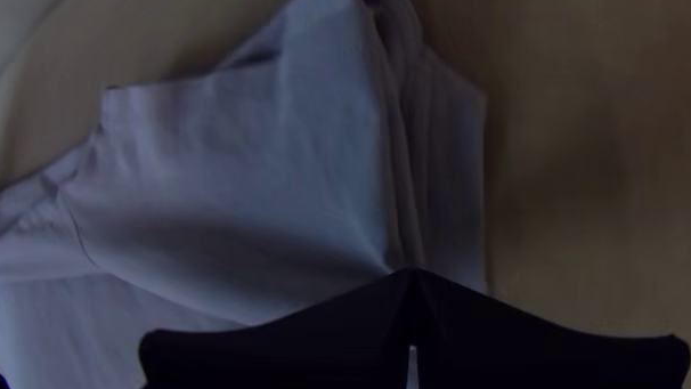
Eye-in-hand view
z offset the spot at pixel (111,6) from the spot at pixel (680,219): 0.158 m
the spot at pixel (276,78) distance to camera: 0.133 m
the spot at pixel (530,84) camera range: 0.123 m
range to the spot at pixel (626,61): 0.108 m
